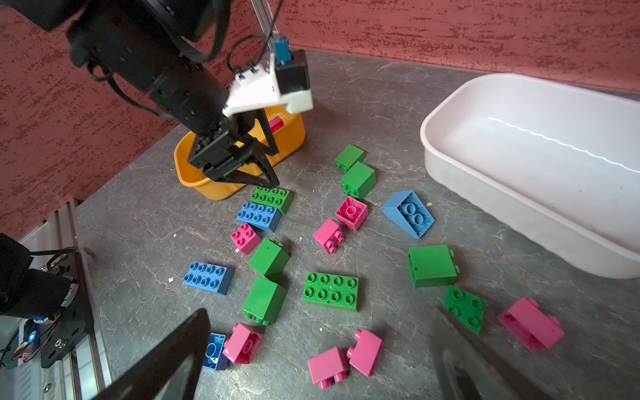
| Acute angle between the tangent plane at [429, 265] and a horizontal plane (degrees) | 1 |
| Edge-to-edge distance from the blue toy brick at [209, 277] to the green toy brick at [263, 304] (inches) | 2.3 |
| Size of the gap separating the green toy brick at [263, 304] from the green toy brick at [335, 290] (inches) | 1.1 |
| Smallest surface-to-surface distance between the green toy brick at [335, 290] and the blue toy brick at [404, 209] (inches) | 3.3 |
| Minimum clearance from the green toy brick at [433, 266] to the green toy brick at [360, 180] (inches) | 4.0 |
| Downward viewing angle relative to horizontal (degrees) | 53 |
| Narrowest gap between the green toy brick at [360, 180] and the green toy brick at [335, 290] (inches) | 4.2 |
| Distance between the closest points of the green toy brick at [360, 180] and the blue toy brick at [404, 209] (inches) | 1.5 |
